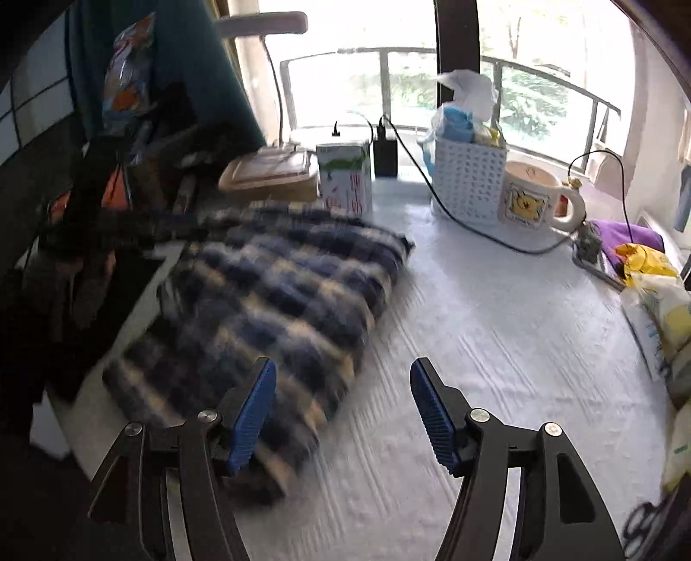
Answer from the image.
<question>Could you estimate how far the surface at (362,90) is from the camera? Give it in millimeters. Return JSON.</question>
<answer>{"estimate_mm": 1461}</answer>
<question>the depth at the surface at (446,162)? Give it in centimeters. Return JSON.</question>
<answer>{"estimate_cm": 28.3}</answer>
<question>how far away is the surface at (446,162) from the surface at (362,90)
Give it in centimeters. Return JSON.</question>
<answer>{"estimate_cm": 174.2}</answer>
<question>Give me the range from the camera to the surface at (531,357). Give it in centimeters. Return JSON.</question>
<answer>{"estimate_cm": 18.7}</answer>
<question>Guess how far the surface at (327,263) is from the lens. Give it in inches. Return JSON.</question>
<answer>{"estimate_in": 9.2}</answer>
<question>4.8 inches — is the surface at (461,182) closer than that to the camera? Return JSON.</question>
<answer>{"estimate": false}</answer>
